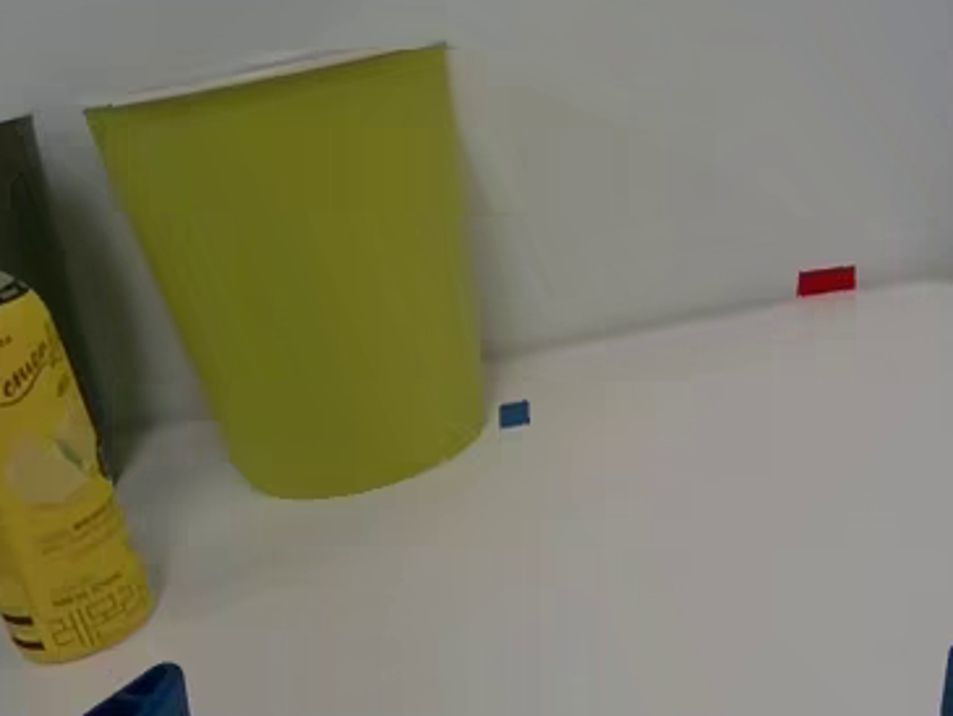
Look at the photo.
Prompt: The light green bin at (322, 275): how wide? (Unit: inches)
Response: Roughly 6.5in.

